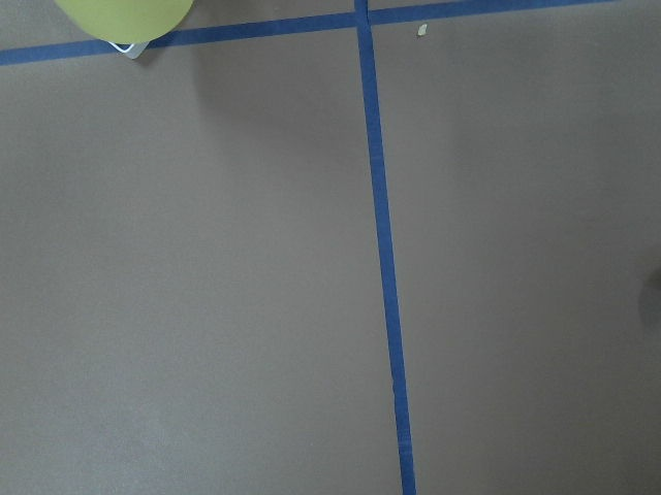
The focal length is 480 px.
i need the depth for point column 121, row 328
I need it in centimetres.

34.2 cm

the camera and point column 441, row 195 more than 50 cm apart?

no

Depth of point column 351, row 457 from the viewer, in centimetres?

35.4 cm

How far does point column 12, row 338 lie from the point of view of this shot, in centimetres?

34.2 cm

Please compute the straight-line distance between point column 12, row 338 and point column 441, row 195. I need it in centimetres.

32.1 cm

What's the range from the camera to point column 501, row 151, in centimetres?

33.4 cm

